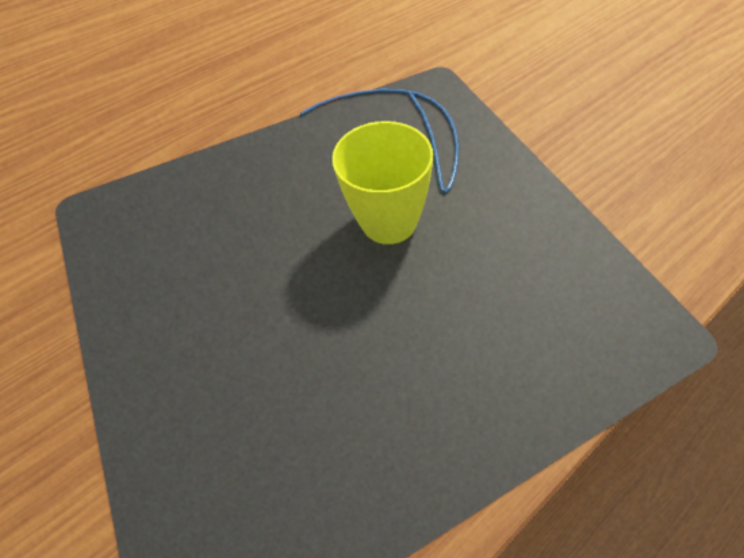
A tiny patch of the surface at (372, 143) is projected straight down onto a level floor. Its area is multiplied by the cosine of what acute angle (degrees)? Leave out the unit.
84
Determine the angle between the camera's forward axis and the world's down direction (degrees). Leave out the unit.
33
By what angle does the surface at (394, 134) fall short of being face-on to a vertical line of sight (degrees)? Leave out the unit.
86
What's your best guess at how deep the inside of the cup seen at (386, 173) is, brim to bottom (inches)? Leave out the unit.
2.7
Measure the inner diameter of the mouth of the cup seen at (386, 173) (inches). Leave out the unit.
2.5
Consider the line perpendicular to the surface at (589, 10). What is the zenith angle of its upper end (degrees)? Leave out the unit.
0
